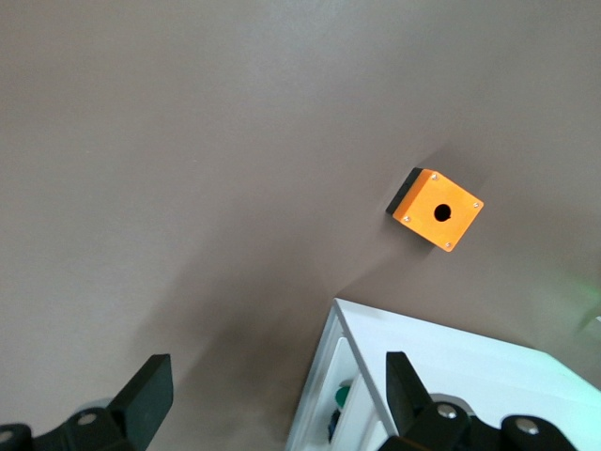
closest between the point at <583, 359> and the point at <195, 45> - the point at <195, 45>
measured distance the point at <19, 256> to the point at <256, 379> - 14.3 inches
the point at <195, 45> to the point at <127, 344> dist - 16.1 inches
camera range to the point at <19, 256> - 18.6 inches
the point at <256, 379> depth - 21.3 inches
lens-to-point at <26, 353> distance - 19.9 inches
camera-to-point at <210, 256> distance - 19.3 inches
